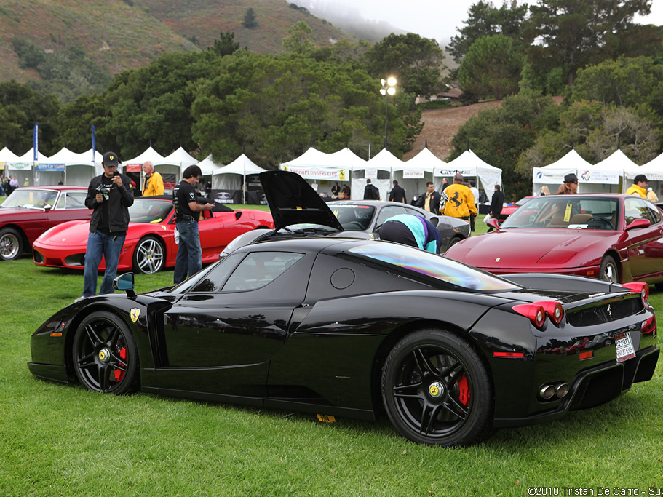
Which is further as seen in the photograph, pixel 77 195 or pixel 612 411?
pixel 77 195

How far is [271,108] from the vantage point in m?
57.8

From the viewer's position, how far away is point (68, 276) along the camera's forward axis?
11.6 m

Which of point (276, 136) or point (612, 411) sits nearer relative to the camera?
point (612, 411)

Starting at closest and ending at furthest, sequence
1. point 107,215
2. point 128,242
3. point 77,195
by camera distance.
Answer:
1. point 107,215
2. point 128,242
3. point 77,195

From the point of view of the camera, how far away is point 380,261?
163 inches

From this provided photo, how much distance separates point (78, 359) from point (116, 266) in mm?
3765

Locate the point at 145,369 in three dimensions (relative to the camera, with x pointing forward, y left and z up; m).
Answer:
(4.71, 1.24, -0.81)

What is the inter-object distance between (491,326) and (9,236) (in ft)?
40.5

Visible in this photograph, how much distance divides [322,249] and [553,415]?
1.65 metres

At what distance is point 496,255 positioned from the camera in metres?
8.31

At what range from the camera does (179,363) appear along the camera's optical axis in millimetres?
4575

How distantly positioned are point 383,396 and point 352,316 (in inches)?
18.5

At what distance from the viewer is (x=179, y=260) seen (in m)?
9.97

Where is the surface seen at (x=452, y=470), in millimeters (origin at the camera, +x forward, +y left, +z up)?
(3319, -575, -1057)

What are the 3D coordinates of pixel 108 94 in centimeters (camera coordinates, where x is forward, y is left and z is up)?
(7433, 2362, 1624)

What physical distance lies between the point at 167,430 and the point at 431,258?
1.90 m

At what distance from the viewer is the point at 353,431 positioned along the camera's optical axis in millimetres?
4018

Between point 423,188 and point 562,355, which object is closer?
point 562,355

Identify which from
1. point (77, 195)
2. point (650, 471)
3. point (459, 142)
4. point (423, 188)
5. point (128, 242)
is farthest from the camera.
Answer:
point (459, 142)

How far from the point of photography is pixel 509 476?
3255mm

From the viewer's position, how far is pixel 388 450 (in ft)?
11.9

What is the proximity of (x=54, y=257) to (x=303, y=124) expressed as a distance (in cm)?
4477
